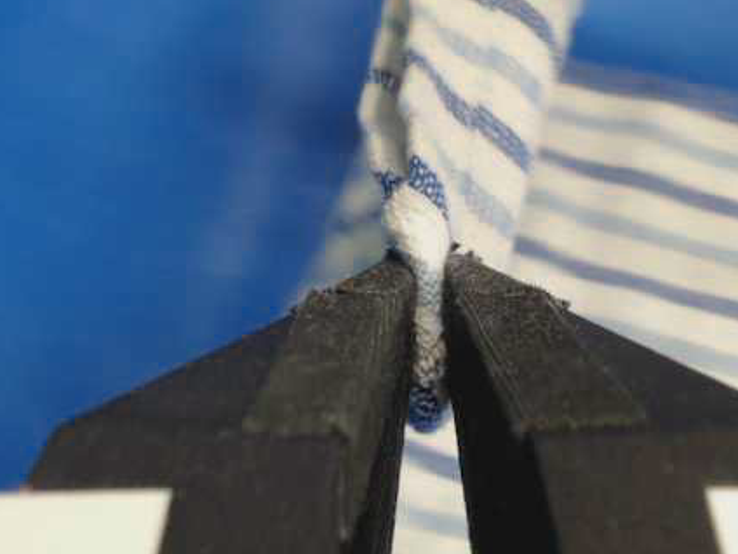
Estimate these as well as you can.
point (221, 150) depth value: 28 centimetres.
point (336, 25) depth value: 29 centimetres.
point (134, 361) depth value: 25 centimetres.
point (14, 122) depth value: 29 centimetres.
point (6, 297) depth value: 26 centimetres.
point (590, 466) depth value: 8 centimetres.
